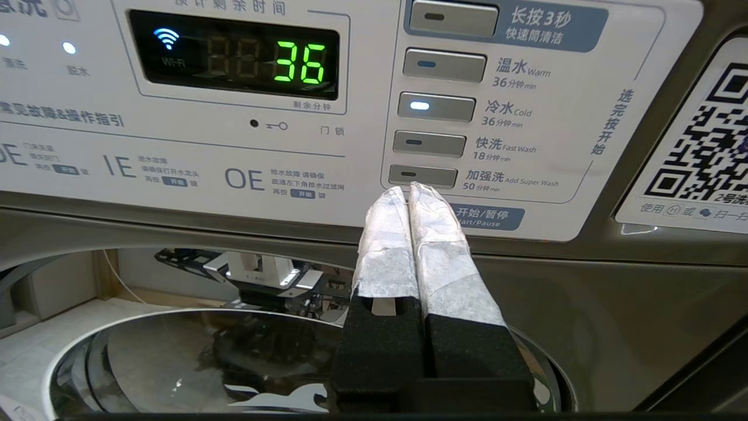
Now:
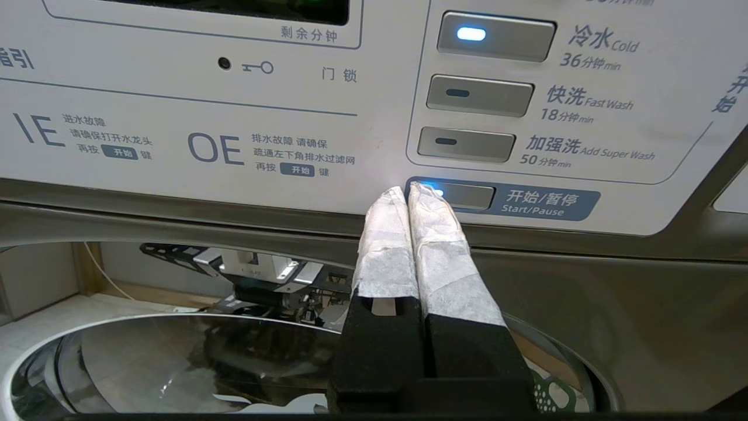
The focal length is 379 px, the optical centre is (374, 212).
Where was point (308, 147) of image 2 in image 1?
[310, 178]
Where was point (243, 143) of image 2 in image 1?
[265, 175]
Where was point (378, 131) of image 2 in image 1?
[364, 163]
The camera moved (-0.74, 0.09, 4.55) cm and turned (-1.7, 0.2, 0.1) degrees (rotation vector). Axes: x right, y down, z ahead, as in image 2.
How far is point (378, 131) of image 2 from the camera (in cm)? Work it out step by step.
Same point in image 1: (364, 163)
Lens distortion: small
Corrected for the turn = (364, 163) rotated by (1.7, -0.2, -0.1) degrees = (363, 152)
Parallax in y = 152 - 131 = 21 px
Pixels from centre = 152 - 212 = -60 px
Depth = (focal length * move down - pixels from centre * move ahead) / parallax = (379 * 0.09 - (-60) * 4.55) / 21 = (34.11 - (-273)) / 21 = 307.11 / 21 = 14.6 cm
